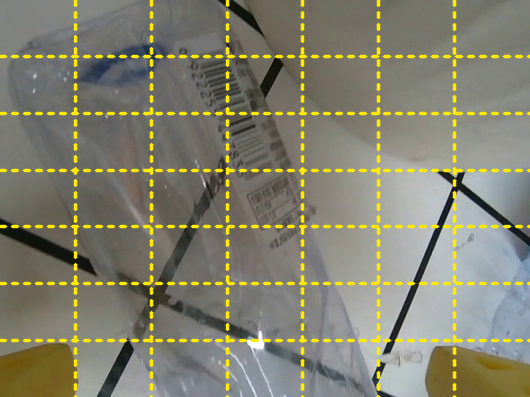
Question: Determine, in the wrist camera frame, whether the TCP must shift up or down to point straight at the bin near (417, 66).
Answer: up

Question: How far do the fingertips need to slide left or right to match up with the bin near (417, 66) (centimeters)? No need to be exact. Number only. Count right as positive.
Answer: 4

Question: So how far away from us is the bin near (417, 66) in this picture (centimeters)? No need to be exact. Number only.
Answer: 10

